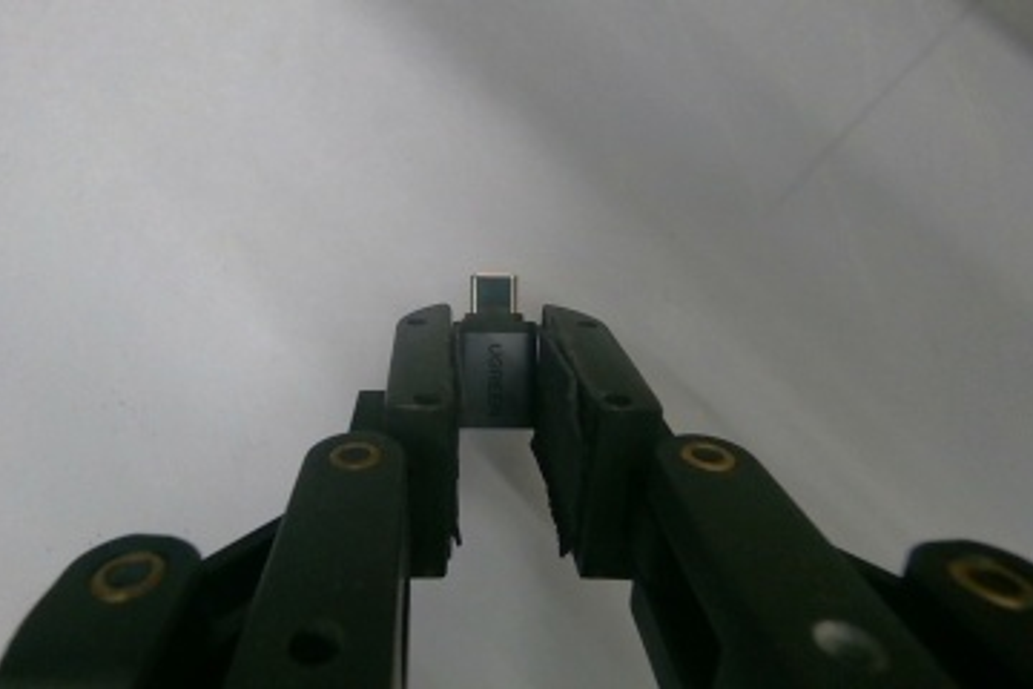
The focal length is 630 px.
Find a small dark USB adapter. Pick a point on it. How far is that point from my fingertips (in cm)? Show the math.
Where the fingertips would meet: pixel (495, 380), depth ~ 11.2 cm
Small dark USB adapter: pixel (494, 337), depth ~ 9.6 cm
Ahead = object depth - fingertip depth = 9.6 - 11.2 = -1.6 cm
Right of the fingertips ~ -0.1 cm
Down from the fingertips ~ -0.8 cm
Straight-line distance = sqrt(ahead**2 + right**2 + down**2) = sqrt((-1.6)**2 + (-0.1)**2 + (-0.8)**2) = 1.8 cm
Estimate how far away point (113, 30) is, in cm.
15.4
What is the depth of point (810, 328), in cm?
12.9
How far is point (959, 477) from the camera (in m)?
0.122
